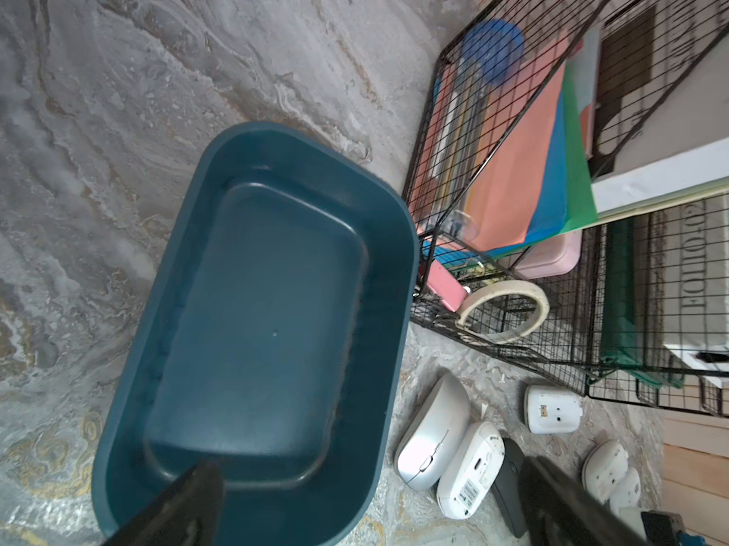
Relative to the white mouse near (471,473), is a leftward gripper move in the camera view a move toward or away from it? away from
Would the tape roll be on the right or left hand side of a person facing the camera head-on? left
